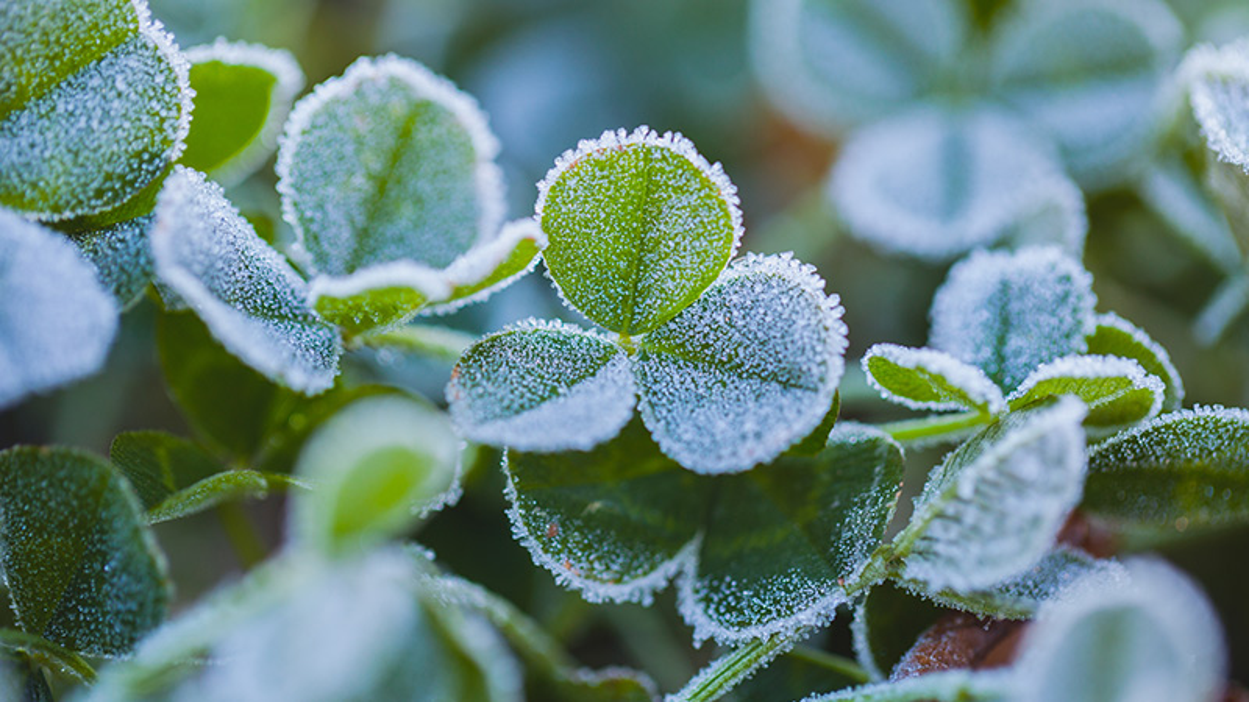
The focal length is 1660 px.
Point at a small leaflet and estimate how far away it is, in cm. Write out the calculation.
Pixel: (954, 184)
Endpoints: (832, 175), (1082, 200)
Span in the image = √((1082 - 832)² + (200 - 175)²) = 251 px
Actual span ≈ 1.7 cm
Depth = focal length × actual span / span in the image = 1660 × 1.7 / 251 = 11.2 cm
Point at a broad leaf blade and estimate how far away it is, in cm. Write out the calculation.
Pixel: (743, 367)
Endpoints: (665, 453), (823, 281)
Span in the image = √((823 - 665)² + (453 - 281)²) = 234 px
Actual span ≈ 1.1 cm
Depth = focal length × actual span / span in the image = 1660 × 1.1 / 234 = 7.8 cm
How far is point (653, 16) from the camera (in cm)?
14.1
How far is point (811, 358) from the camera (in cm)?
7.4
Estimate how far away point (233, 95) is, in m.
0.085
